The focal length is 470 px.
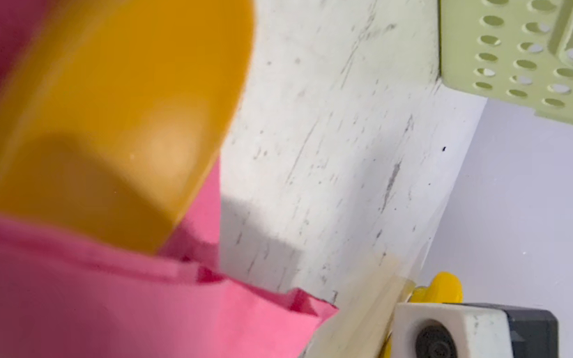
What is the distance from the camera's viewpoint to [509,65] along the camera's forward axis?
25.8cm

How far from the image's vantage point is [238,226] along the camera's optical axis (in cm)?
12.1

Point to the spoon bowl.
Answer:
[120, 92]

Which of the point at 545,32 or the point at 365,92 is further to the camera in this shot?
the point at 545,32

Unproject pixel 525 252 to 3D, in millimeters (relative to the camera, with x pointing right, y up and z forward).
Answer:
(261, -84, 625)

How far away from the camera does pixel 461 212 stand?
644 mm

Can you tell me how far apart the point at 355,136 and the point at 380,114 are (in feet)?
0.091

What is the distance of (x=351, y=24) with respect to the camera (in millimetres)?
152

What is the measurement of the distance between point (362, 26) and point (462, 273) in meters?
0.534

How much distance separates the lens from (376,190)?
0.251 metres

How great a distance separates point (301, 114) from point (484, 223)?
21.62 inches

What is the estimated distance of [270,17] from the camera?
10.6cm

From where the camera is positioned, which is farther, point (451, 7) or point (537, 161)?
point (537, 161)

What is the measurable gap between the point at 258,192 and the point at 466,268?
564 millimetres

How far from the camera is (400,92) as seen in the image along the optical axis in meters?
0.231

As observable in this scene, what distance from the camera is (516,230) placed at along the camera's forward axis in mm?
629

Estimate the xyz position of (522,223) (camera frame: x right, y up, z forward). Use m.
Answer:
(0.258, -0.053, 0.629)

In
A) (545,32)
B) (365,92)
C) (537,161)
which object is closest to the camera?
(365,92)
